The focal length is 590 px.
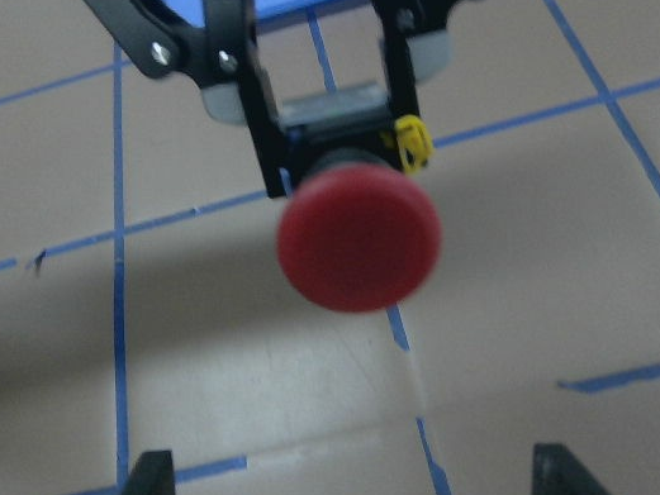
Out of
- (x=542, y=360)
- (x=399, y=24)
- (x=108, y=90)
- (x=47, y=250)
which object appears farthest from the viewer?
(x=108, y=90)

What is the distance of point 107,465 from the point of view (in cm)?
46.4

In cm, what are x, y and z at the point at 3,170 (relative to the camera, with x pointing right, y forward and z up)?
(-37.1, 65.1, 8.8)

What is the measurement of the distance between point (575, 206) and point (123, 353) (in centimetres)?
40.7

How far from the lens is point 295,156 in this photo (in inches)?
6.67

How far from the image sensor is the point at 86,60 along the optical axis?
71.5 centimetres

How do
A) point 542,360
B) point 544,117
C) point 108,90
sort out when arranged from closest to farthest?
1. point 542,360
2. point 544,117
3. point 108,90

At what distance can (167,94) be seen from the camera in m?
0.657

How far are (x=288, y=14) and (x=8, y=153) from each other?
1.185 feet

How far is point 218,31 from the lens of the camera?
0.160 meters

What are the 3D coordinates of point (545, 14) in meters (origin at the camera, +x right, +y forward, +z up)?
(0.219, 0.602, 0.238)

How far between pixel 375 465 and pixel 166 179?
13.71 inches

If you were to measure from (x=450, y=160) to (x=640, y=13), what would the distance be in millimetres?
247

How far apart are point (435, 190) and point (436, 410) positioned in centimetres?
19.6

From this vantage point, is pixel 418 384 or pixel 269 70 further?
pixel 269 70

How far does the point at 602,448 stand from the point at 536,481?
11.90 inches

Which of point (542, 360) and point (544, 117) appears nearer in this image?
point (542, 360)

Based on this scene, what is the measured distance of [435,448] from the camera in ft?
1.391

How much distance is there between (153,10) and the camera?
0.164 metres

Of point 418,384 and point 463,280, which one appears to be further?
point 463,280

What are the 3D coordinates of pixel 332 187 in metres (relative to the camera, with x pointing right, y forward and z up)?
(0.001, 0.127, 0.013)

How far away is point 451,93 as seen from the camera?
0.578 m

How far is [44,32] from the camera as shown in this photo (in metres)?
0.760
